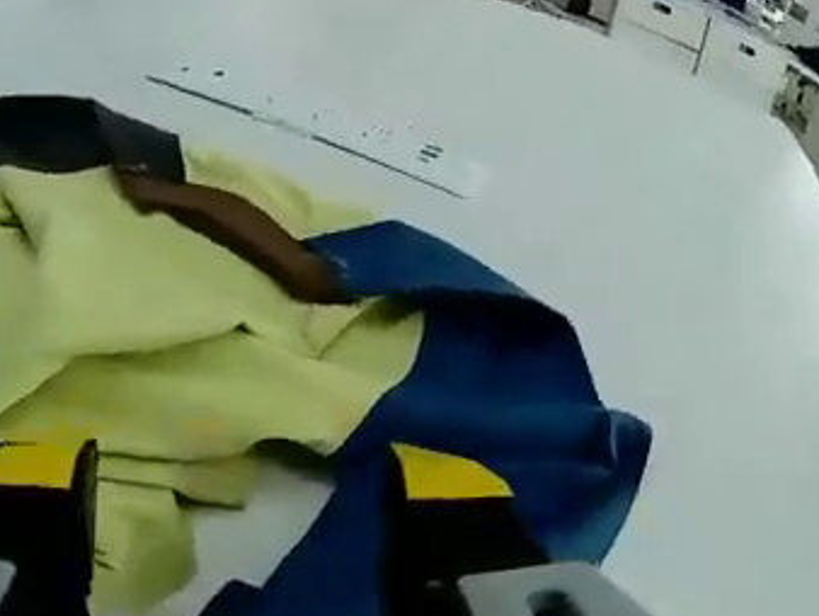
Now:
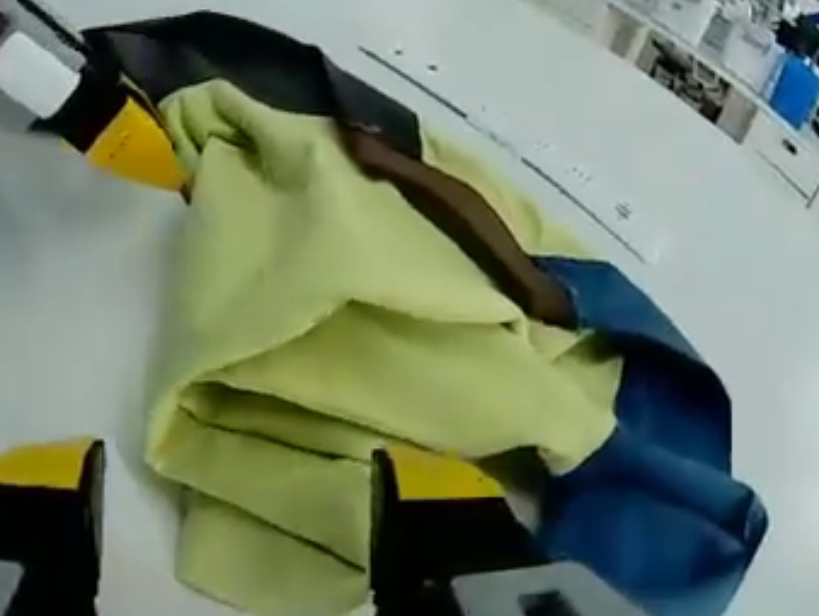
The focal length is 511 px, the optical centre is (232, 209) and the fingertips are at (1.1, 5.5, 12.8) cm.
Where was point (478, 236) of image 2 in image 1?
[245, 238]
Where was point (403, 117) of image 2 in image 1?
[167, 144]
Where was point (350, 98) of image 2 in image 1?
[120, 141]
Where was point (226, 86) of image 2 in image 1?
[7, 169]
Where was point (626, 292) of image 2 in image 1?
[414, 245]
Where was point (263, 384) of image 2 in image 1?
[22, 436]
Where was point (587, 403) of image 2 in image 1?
[356, 379]
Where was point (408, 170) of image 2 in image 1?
[175, 196]
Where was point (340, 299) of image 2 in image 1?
[66, 357]
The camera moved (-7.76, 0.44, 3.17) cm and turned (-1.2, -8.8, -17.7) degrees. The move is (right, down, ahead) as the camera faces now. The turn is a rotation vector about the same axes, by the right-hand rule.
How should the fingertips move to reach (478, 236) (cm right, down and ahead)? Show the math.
In image 1: (245, 238)
Lens distortion: too large to triangulate
Depth ≈ 22.8 cm
Right of the camera ≈ 12.0 cm
Down from the camera ≈ 1.3 cm
Offset = (right, down, depth) - fingertips = (12.0, 1.3, 22.8) - (1.1, 5.5, 12.8) = (10.9, -4.2, 10.0) cm
Between the fingers? no
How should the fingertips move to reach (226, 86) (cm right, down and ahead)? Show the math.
In image 1: (7, 169)
Lens distortion: too large to triangulate
Depth ≈ 28.2 cm
Right of the camera ≈ -0.3 cm
Down from the camera ≈ -7.0 cm
Offset = (right, down, depth) - fingertips = (-0.3, -7.0, 28.2) - (1.1, 5.5, 12.8) = (-1.4, -12.5, 15.4) cm
Between the fingers? no
